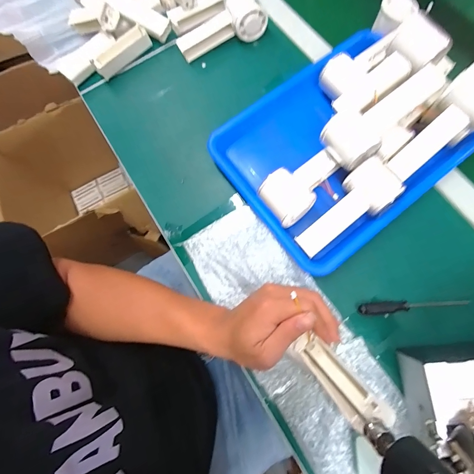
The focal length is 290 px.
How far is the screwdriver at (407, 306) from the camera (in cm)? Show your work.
Edge pixels: (357, 310), (468, 304)
Physical size across the view: about 13.9 cm
Apparent size = sqrt((468 - 357)^2 + (310 - 304)^2) = 111 px
Distance from the camera = focal length * physical size / apparent size = 290 * 13.9 / 111 = 36.3 cm
